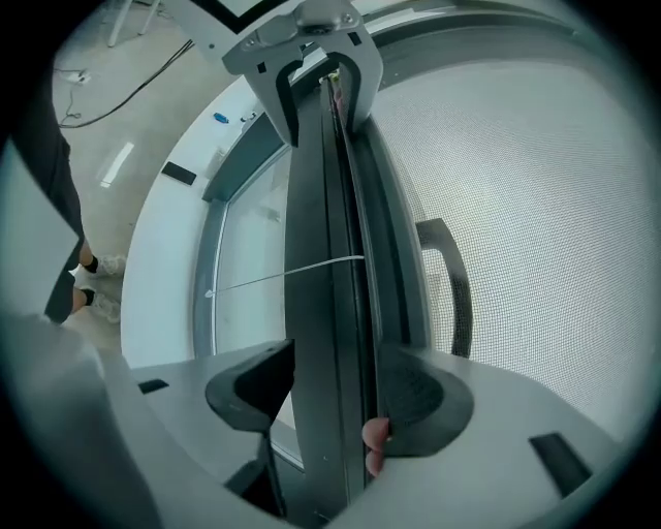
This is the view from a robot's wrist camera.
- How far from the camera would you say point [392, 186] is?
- Approximately 11.0 cm.
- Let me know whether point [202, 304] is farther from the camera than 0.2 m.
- yep
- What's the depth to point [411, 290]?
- The depth is 9.5 cm.
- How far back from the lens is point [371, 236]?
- 11.0 cm.
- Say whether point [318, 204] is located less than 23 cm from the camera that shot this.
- yep
